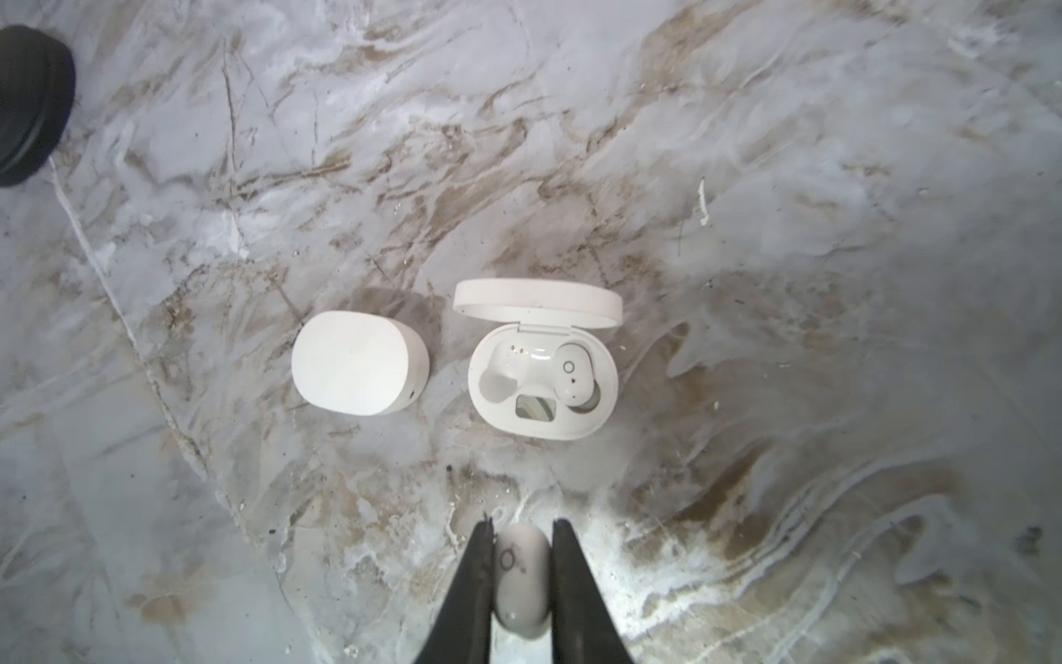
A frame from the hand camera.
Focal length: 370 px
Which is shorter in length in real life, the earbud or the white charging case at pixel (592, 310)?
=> The earbud.
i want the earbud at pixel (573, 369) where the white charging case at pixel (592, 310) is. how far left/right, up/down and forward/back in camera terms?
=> Right by 0.1 in, up by 0.8 in, back by 0.9 in.
